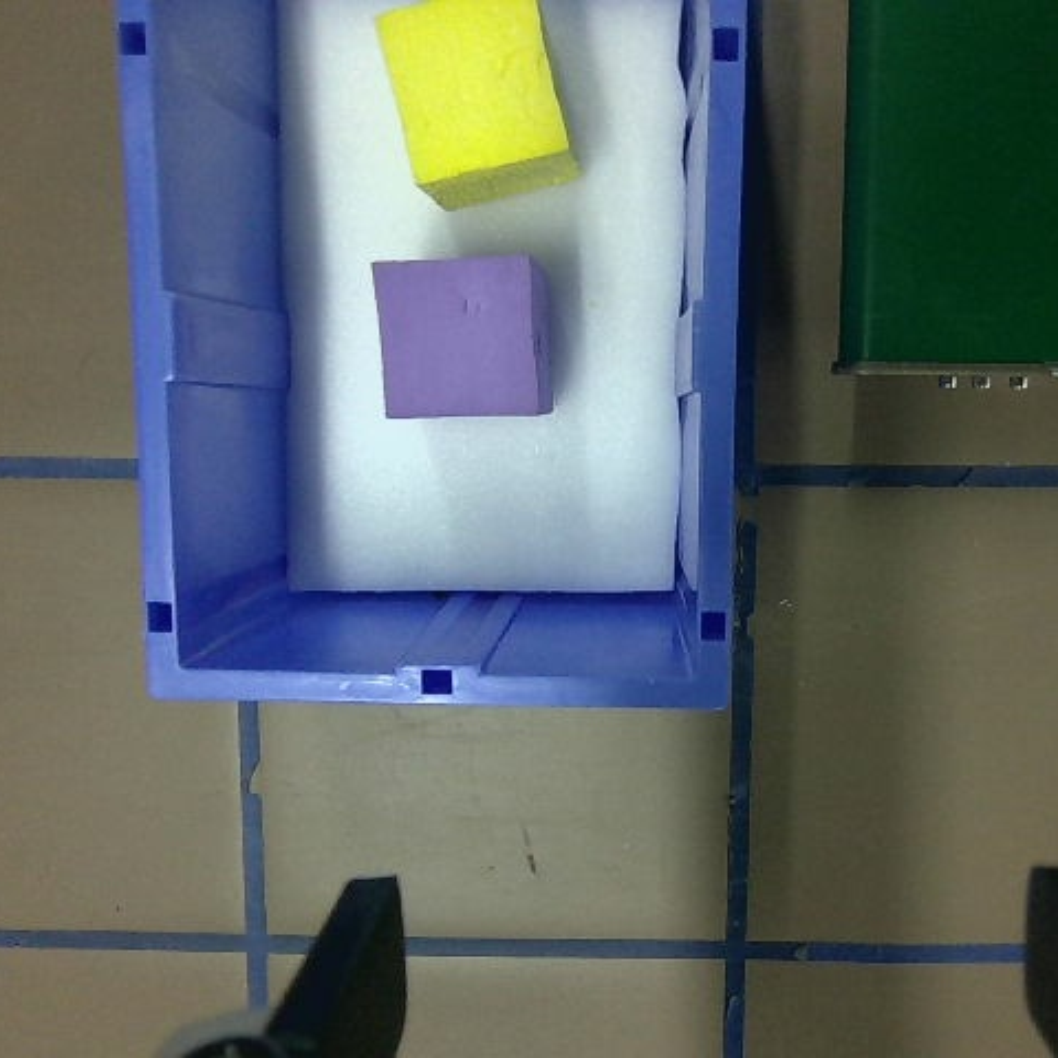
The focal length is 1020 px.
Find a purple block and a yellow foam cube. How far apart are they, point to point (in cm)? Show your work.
Purple block: at (468, 318), depth ≈ 38.3 cm
Yellow foam cube: at (468, 60), depth ≈ 37.1 cm
Offset in the image plane ≈ 9.2 cm
Depth offset = 38.3 - 37.1 = 1.2 cm
Straight-line distance = √(offset in the image plane² + depth offset²) = √(9.2² + 1.2²) = 9.3 cm
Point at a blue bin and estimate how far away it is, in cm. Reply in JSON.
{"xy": [232, 633], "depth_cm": 39.5}
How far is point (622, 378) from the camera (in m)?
0.445
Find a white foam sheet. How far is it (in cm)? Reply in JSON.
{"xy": [556, 501], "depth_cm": 45.1}
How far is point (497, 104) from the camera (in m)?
0.373
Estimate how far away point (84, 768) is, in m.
0.507
